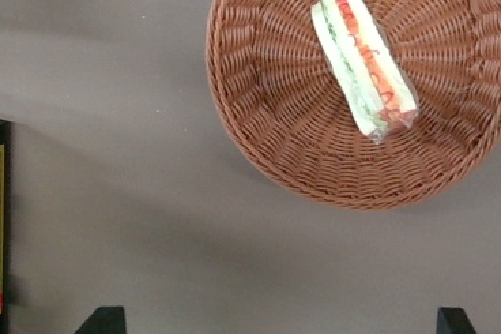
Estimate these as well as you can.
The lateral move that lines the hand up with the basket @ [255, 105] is 0.057m to the left.
